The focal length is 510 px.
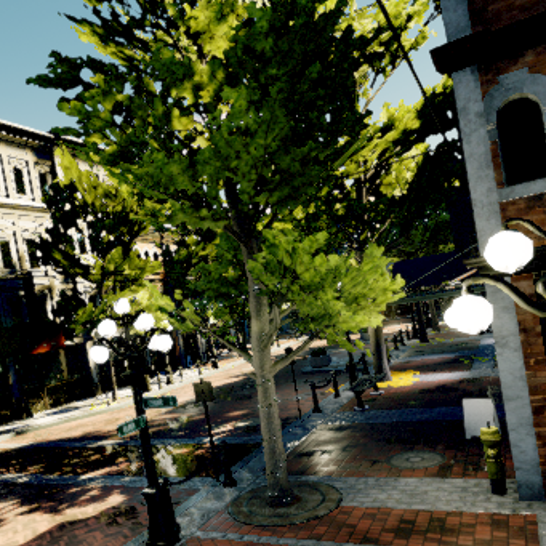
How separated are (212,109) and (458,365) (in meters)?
14.8

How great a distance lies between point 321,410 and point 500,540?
8385 mm

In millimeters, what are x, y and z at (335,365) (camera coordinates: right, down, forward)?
(2776, 4411, 24110)

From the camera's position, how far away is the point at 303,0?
6.87m

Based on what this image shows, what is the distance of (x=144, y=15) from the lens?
886cm

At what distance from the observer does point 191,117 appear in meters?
7.78

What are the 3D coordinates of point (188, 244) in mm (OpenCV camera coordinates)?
(-5486, -1713, 32232)

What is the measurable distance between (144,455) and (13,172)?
880 inches

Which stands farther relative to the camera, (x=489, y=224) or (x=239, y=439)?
(x=239, y=439)

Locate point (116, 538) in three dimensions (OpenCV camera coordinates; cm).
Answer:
(-258, 438, 773)

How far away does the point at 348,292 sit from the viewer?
692cm

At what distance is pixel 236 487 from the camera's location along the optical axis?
30.0 feet

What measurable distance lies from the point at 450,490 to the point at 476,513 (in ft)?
2.64

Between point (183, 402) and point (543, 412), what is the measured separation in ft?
51.2

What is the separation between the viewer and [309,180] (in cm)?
782

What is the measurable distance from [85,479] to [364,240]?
1061 centimetres

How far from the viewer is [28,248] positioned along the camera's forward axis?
24613 millimetres

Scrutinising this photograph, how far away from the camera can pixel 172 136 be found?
776 centimetres

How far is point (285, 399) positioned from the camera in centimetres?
1808

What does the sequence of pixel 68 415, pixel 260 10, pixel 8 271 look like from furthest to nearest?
pixel 8 271 → pixel 68 415 → pixel 260 10

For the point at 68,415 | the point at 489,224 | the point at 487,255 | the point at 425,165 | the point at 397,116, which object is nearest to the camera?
the point at 487,255

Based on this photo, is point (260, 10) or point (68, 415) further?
point (68, 415)

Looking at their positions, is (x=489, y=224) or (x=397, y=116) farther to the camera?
(x=397, y=116)
